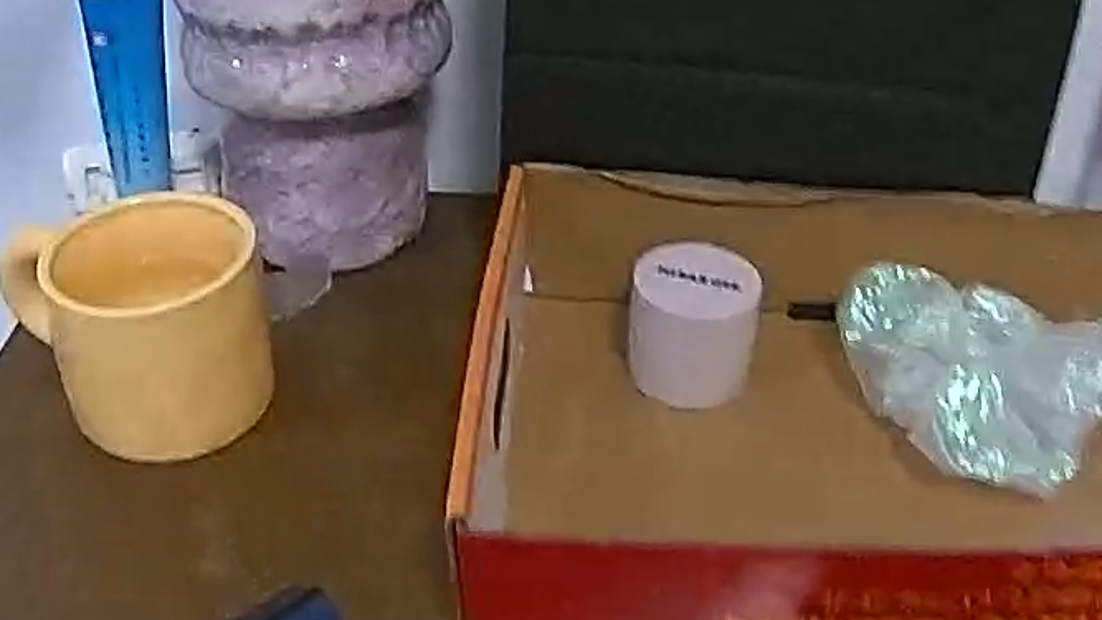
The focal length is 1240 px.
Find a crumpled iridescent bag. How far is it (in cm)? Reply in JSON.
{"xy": [982, 376], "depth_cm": 49.6}
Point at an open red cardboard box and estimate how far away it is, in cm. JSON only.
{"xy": [883, 604], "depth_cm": 39.3}
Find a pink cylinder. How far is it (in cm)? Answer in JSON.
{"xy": [696, 326], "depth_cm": 50.3}
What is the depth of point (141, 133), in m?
0.552
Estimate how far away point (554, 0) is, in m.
0.508
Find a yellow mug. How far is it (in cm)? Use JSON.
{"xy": [156, 326], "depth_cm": 43.0}
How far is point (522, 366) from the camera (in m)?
0.539
